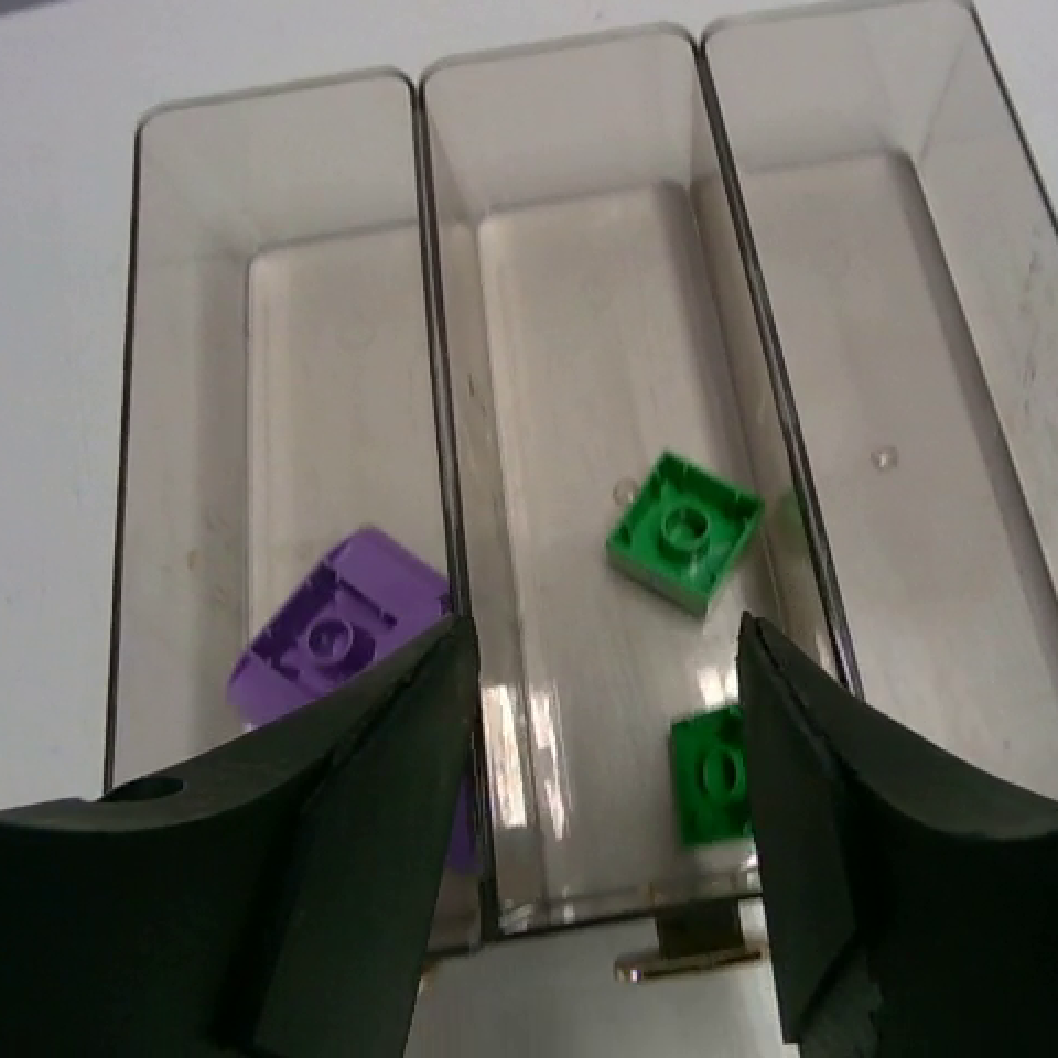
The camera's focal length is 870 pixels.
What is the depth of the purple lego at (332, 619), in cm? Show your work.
True span: about 5.9 cm
Edges: (227, 690), (419, 562)
Apparent span = sqrt((419 - 227)^2 + (690 - 562)^2) = 231 px
Depth = focal length * true span / apparent span = 870 * 5.9 / 231 = 22.2 cm
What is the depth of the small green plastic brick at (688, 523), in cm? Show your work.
True span: about 3.5 cm
Edges: (652, 586), (716, 476)
Apparent span = sqrt((716 - 652)^2 + (586 - 476)^2) = 127 px
Depth = focal length * true span / apparent span = 870 * 3.5 / 127 = 24.0 cm
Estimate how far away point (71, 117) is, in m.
0.320
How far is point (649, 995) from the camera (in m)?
0.217
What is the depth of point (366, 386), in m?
0.277
